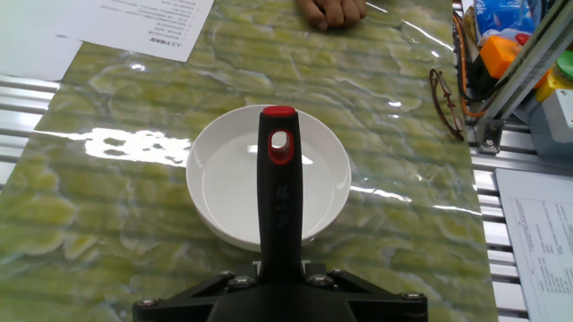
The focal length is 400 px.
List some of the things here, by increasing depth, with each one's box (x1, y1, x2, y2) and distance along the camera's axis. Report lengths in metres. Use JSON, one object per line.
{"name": "white bowl", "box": [186, 106, 351, 251], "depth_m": 0.497}
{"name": "white paper sheet", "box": [496, 169, 573, 322], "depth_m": 0.552}
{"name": "orange plastic object", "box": [480, 36, 519, 80], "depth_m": 0.605}
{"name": "white paper sheet", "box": [0, 0, 81, 80], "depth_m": 0.618}
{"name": "white paper sheet", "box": [58, 0, 213, 62], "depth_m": 0.668}
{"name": "eyeglasses", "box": [429, 69, 464, 141], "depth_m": 0.668}

